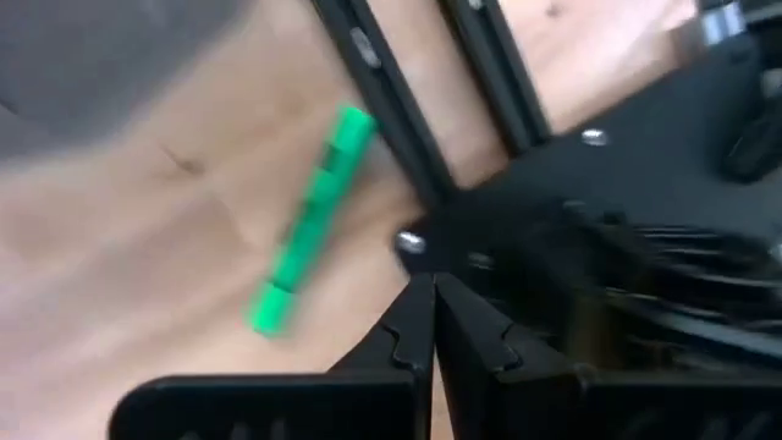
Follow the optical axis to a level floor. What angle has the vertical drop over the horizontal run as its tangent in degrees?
76
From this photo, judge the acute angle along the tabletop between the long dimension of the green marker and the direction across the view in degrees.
63
